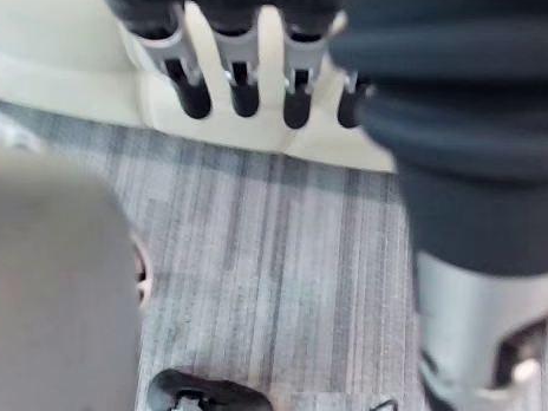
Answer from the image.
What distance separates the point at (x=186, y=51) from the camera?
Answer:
14.1 centimetres
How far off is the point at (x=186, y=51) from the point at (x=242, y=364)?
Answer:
55.5 centimetres
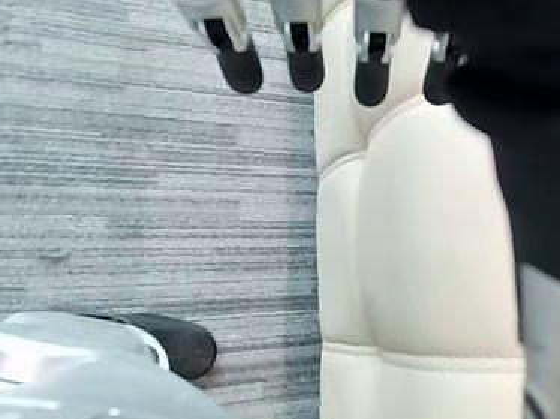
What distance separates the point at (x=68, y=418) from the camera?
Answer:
15.2 centimetres
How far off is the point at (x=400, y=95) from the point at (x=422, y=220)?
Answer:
10.2 centimetres
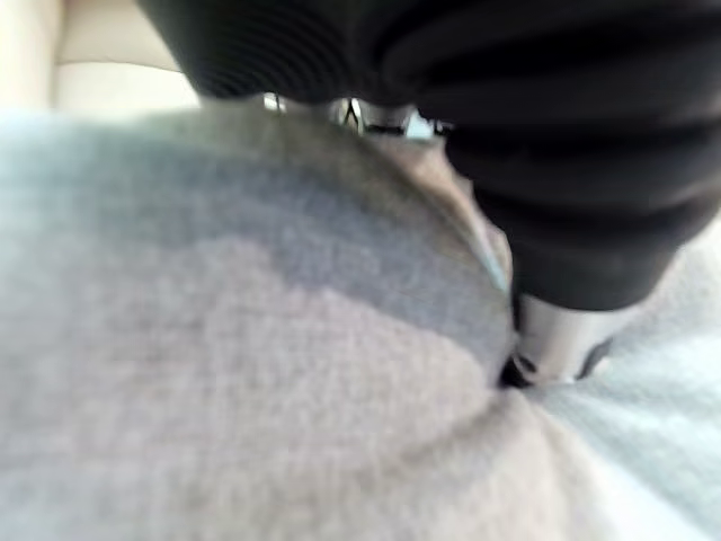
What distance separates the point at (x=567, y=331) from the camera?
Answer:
7.2 centimetres
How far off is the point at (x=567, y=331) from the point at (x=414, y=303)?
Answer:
3.3 centimetres
